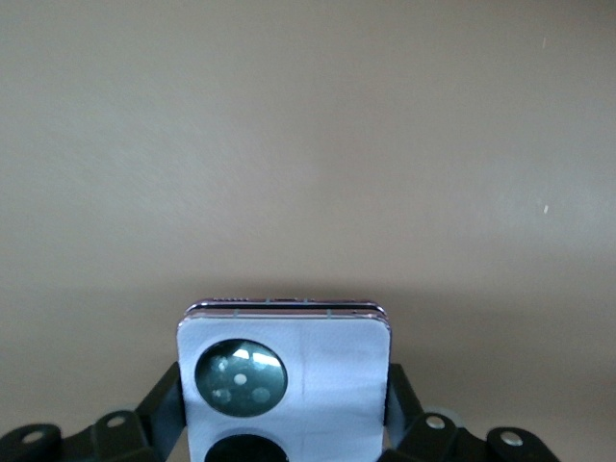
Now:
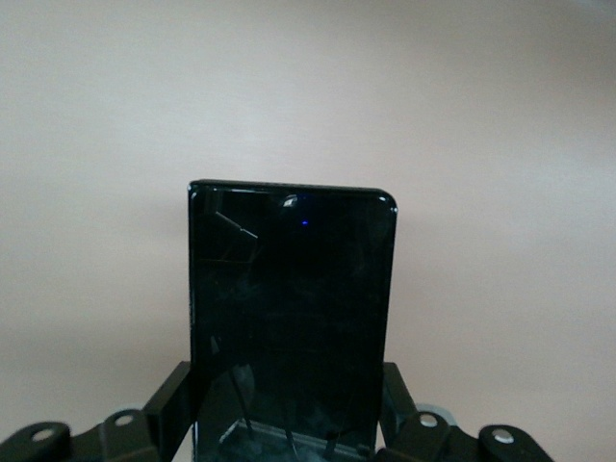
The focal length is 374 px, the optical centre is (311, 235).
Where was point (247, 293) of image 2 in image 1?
moved
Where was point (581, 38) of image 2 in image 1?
out of view
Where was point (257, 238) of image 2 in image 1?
moved
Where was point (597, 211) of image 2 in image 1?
[421, 123]
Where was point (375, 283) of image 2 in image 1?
moved
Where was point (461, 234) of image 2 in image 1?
[221, 151]
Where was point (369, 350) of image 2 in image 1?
moved
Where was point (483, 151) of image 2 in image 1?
[241, 35]
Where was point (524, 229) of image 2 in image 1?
[317, 146]
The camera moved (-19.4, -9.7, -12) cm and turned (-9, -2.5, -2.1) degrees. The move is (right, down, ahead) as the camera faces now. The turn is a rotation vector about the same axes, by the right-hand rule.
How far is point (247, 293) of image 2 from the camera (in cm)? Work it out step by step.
Match in image 1: it moved, so can't triangulate
Depth by eye ≈ 13.0 cm
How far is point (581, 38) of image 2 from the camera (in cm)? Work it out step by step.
Match in image 1: out of view, so can't triangulate
Depth by eye ≈ 34.1 cm
